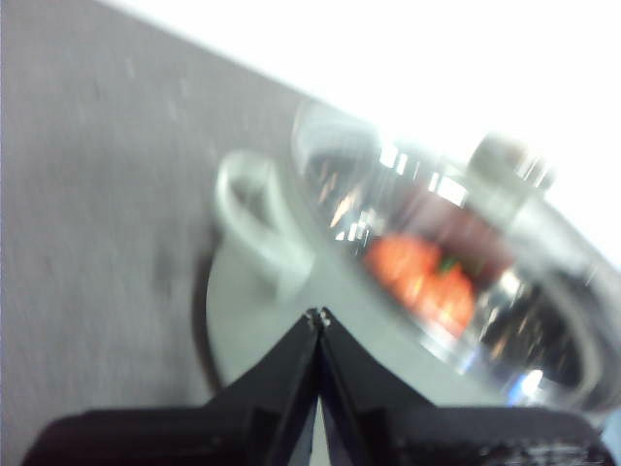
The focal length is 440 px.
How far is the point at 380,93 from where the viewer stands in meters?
0.871

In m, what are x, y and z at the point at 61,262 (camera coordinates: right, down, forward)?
(-0.157, 0.018, 0.272)

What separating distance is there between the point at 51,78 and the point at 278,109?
304 mm

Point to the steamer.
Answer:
(263, 321)

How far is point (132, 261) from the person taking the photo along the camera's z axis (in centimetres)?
30.0

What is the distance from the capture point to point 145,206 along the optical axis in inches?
13.69

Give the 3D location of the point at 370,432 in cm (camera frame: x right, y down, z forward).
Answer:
(0.7, 2.8, 6.3)

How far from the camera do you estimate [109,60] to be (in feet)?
1.626

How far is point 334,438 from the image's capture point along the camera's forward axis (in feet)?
0.319

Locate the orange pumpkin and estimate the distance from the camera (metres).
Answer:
[422,280], 0.288 metres

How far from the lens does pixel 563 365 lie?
268 millimetres

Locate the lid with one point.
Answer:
(456, 244)

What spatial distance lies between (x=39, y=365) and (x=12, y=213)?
0.369 ft

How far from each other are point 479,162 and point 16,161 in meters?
0.312

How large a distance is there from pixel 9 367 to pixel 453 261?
27.4cm

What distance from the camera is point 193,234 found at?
35.2cm

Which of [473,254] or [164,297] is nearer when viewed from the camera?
[164,297]

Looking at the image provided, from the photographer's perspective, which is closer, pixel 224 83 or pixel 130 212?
pixel 130 212

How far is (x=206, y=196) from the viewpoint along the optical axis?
1.306 feet

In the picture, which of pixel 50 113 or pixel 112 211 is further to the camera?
pixel 50 113
